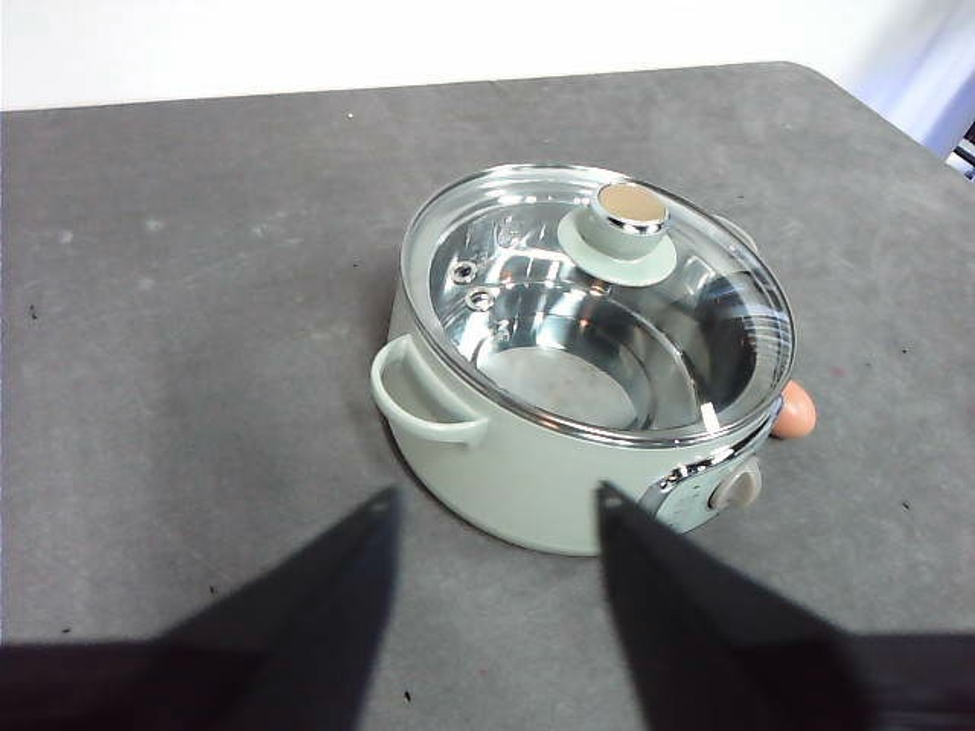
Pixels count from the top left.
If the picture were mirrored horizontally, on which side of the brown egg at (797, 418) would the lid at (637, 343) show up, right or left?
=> Right.
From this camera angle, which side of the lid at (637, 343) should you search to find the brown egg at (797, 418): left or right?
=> Right.
